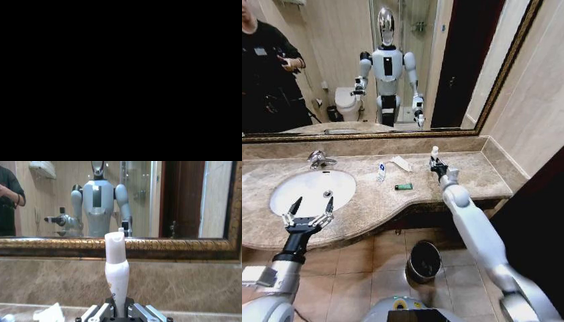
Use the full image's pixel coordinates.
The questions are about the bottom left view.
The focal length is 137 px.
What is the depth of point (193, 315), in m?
0.412
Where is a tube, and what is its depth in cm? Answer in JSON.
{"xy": [116, 268], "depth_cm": 19.3}
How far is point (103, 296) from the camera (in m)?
0.447
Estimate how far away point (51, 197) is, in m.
2.634
